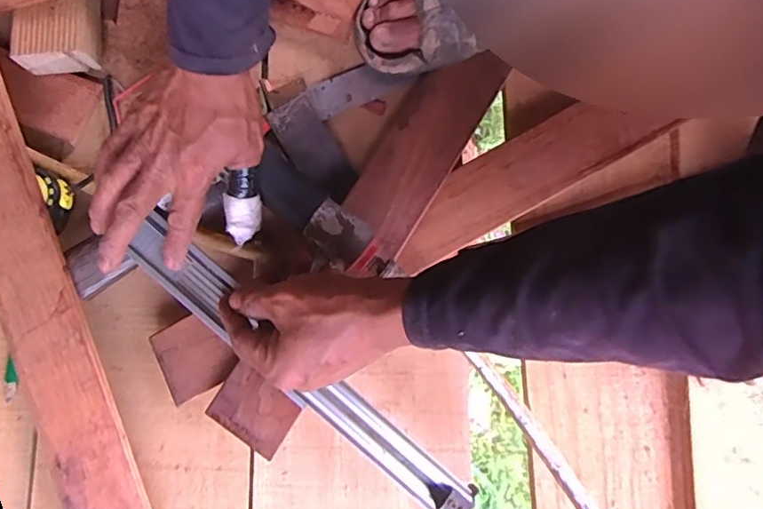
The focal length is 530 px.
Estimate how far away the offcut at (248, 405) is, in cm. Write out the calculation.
Endpoints: (222, 386), (286, 437)
Physical span ~ 6.6 cm
Apparent span = sqrt((286 - 222)**2 + (437 - 386)**2) = 82 px
Distance = focal length * physical span / apparent span = 530 * 6.6 / 82 = 42.7 cm
